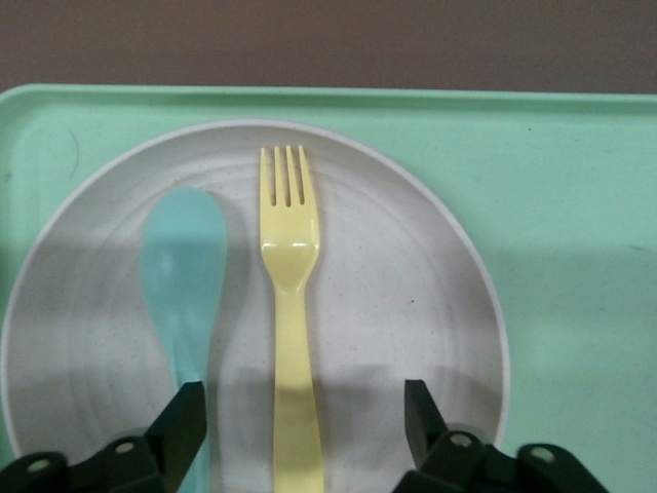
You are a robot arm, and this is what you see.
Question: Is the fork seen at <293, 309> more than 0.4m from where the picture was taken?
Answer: no

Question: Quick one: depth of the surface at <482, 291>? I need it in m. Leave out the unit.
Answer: 0.154

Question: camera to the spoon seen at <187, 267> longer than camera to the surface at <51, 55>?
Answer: no

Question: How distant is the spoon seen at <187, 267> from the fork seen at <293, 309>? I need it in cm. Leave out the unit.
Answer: 4.5

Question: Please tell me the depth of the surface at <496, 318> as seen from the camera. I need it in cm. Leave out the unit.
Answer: 15.2

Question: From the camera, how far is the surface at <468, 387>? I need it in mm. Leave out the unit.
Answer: 165

